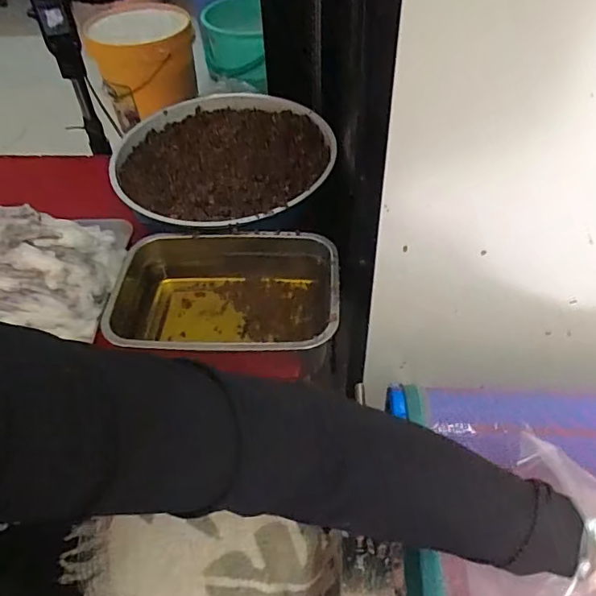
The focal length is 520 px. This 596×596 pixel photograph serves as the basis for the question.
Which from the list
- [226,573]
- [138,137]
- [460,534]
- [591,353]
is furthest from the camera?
[138,137]

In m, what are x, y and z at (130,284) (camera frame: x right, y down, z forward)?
(-0.178, -0.014, 0.549)

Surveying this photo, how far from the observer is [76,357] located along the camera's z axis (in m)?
0.245

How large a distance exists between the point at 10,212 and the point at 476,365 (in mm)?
520

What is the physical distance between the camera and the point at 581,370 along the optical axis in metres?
0.586

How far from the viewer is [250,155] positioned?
646mm

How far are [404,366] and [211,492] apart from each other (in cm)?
34.9

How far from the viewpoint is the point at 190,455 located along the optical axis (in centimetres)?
28.0

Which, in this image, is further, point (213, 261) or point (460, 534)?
point (213, 261)

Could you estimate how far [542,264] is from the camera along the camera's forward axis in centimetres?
46.5

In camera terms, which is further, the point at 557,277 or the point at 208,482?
the point at 557,277

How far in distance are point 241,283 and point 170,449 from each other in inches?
11.28

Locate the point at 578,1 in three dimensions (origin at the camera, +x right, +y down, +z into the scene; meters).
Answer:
(0.167, -0.177, 0.308)

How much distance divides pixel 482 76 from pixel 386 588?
369mm

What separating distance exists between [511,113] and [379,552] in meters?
0.338

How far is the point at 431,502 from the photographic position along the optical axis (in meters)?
0.313

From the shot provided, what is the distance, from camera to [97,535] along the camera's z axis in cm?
42.4

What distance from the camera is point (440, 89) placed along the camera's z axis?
351 millimetres

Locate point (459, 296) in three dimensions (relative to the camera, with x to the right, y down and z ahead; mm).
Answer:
(158, -1, 505)

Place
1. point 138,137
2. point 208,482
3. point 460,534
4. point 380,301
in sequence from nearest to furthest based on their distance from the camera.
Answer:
point 208,482
point 460,534
point 380,301
point 138,137

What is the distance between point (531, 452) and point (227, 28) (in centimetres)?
125.6

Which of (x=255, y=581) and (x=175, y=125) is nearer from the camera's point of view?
(x=255, y=581)

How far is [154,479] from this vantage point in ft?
0.926
